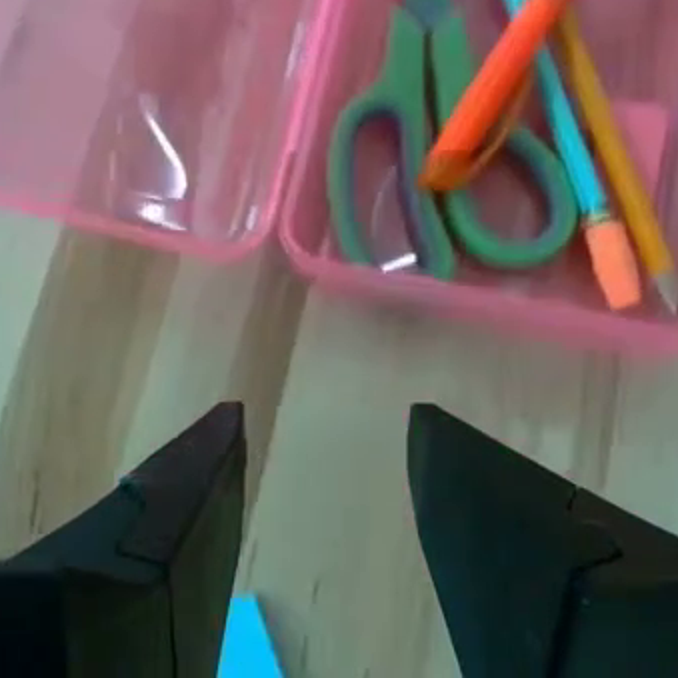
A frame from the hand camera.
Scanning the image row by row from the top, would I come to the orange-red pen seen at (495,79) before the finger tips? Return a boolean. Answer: true
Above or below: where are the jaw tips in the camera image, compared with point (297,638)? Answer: above
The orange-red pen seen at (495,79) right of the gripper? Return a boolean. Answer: true
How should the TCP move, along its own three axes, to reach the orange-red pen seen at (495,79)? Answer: right by 2.1 inches, then up by 2.3 inches, then forward by 4.3 inches
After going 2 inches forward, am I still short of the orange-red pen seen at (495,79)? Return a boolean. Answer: true
